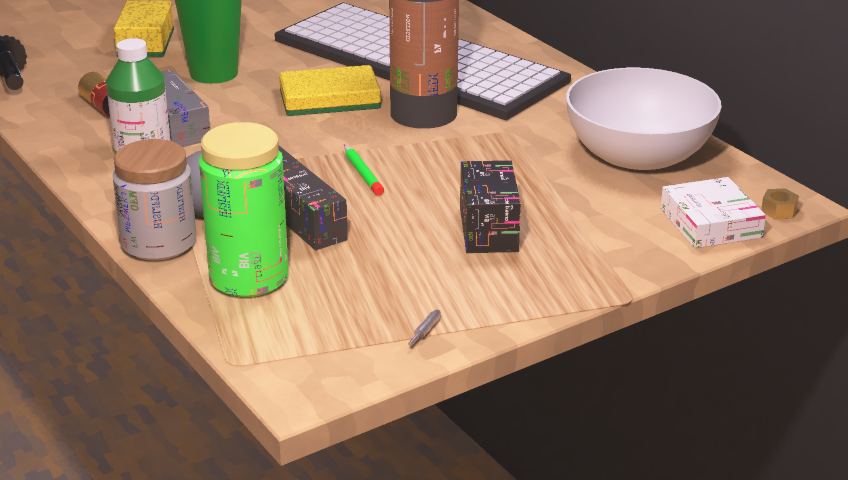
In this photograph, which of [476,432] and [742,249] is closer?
[742,249]

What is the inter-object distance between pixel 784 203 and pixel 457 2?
0.41 metres

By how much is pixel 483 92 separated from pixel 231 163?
0.49 meters

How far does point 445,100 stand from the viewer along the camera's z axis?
1.64 metres

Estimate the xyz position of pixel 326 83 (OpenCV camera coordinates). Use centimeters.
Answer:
(-11.2, -17.9, 168.8)

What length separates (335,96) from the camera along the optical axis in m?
1.67

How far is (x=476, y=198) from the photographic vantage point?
139.5cm

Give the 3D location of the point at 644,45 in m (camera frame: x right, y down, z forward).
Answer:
(0.277, -0.245, 1.852)

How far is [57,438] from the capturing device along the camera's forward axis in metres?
2.54

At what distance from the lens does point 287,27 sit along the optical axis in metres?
1.85

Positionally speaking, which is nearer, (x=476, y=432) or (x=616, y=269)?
(x=616, y=269)

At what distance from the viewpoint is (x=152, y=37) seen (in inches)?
70.65

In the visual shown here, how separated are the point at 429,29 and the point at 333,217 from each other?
0.28 m

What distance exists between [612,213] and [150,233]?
0.46 meters

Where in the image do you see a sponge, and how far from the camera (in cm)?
(146,25), 179.4 cm

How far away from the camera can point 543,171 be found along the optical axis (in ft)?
5.12

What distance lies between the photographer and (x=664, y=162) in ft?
5.00
